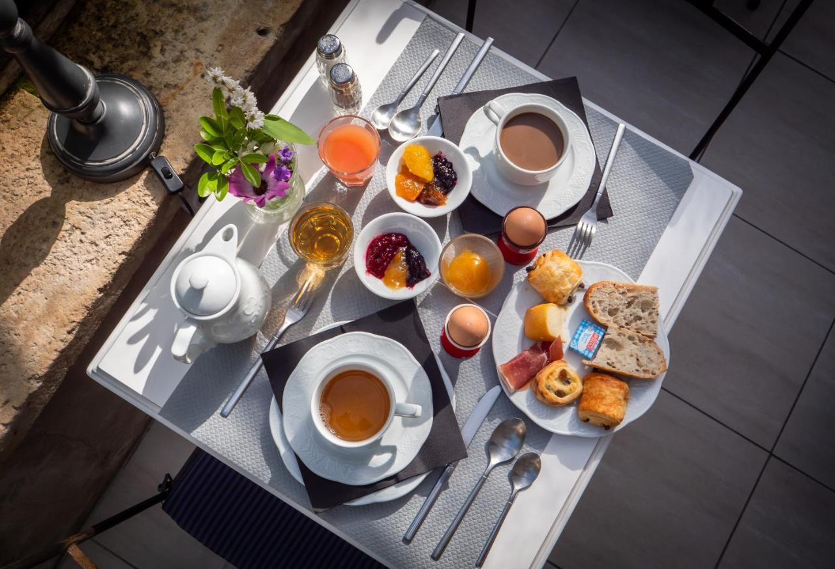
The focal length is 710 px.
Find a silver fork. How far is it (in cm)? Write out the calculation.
Position in the image: (289, 321)
Edges: (222, 416), (312, 280)
Apparent span = sqrt((312 - 222)^2 + (416 - 280)^2) = 163 px
Physical span: about 19.8 cm
Distance = focal length * physical span / apparent span = 710 * 19.8 / 163 = 86.2 cm
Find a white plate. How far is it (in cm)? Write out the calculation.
Position in the image: (519, 341)
Edges: (515, 286), (620, 428)
Apparent span = sqrt((620 - 515)^2 + (428 - 286)^2) = 177 px
Physical span: about 21.2 cm
Distance = focal length * physical span / apparent span = 710 * 21.2 / 177 = 85.0 cm
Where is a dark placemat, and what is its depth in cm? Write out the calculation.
Position in the image: (443, 407)
Edges: (359, 319), (397, 481)
Apparent span = sqrt((397 - 359)^2 + (481 - 319)^2) = 166 px
Physical span: about 19.8 cm
Distance = focal length * physical span / apparent span = 710 * 19.8 / 166 = 84.7 cm
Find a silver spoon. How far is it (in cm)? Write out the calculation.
Position in the image: (495, 455)
Edges: (433, 557), (518, 420)
Apparent span = sqrt((518 - 433)^2 + (557 - 420)^2) = 161 px
Physical span: about 19.2 cm
Distance = focal length * physical span / apparent span = 710 * 19.2 / 161 = 84.7 cm
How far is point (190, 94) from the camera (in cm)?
102.4
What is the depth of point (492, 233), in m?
0.879
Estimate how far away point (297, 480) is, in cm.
83.0
